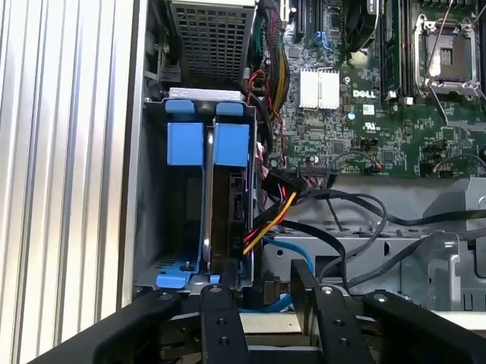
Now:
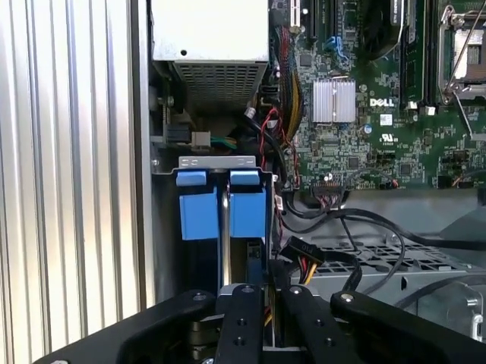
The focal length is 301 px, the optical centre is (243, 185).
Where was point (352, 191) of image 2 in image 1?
[338, 175]
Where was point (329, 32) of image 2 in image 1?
[315, 30]
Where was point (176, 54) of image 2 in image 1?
out of view
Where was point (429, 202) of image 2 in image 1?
[412, 191]
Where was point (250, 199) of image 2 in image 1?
[234, 129]
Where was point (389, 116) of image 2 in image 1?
[372, 106]
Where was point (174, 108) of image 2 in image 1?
[169, 58]
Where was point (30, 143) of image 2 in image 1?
[30, 117]
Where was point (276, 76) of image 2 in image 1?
[266, 63]
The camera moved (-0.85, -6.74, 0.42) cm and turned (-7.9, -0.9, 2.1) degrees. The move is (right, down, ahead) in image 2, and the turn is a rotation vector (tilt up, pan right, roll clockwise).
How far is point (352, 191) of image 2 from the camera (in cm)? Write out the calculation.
Match in image 1: (338, 175)
Lens distortion: small
With the camera's turn undone = (338, 175) rotated by (7.9, 0.9, -2.1) degrees = (344, 129)
Parallax in y = 129 - 191 = -62 px
Pixels from centre = 129 - 185 = -56 px
Depth = (focal length * move down - pixels from centre * move ahead) / parallax = (301 * (-6.74) - (-56) * 0.42) / (-62) = (-2028.74 - (-23.52)) / (-62) = -2005.22 / (-62) = 32.3 cm
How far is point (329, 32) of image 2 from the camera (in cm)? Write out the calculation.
Match in image 1: (315, 30)
Lens distortion: small
With the camera's turn undone = (315, 30) rotated by (7.9, 0.9, -2.1) degrees = (320, -31)
Parallax in y = -31 - 32 = -63 px
Pixels from centre = -31 - 185 = -216 px
Depth = (focal length * move down - pixels from centre * move ahead) / parallax = (301 * (-6.74) - (-216) * 0.42) / (-63) = (-2028.74 - (-90.72)) / (-63) = -1938.02 / (-63) = 30.8 cm
